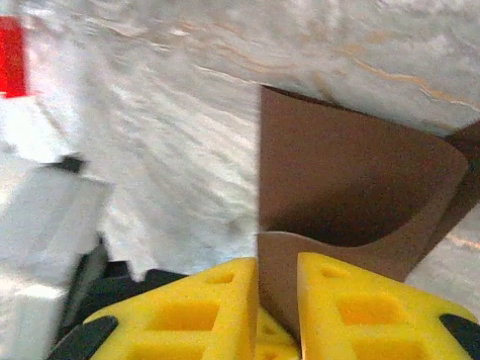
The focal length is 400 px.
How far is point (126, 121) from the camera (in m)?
0.232
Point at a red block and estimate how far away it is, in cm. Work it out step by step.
Pixel: (2, 30)
Opposite edges: (1, 16), (7, 97)
Size in pixels = sqrt((7 - 1)^2 + (97 - 16)^2) = 81 px
Actual size: about 6.8 cm
Depth = focal length * actual size / size in pixels = 400 * 6.8 / 81 = 33.6 cm
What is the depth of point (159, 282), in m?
0.164
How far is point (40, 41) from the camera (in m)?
0.305
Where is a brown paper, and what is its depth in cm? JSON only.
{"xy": [366, 190], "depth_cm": 12.5}
